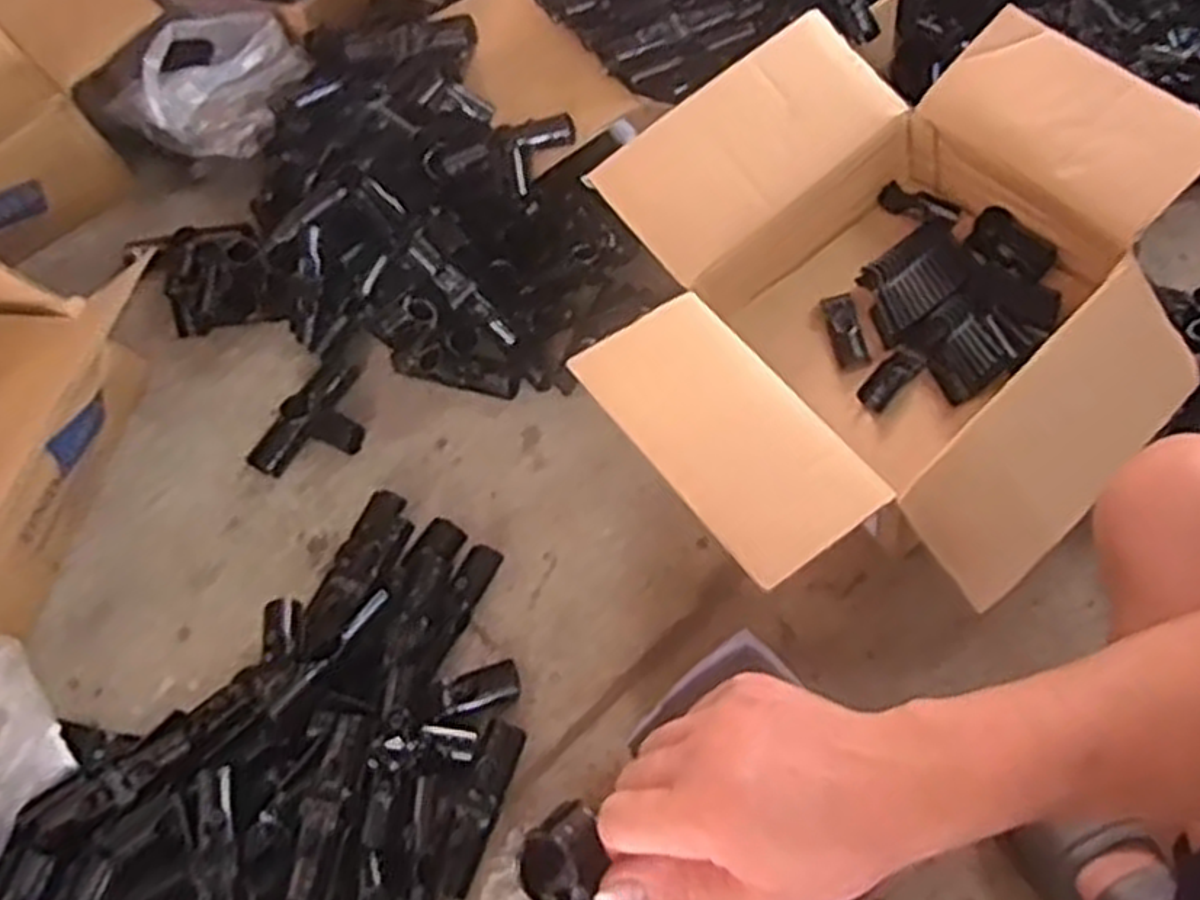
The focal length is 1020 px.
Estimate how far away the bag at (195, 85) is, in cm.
113.6
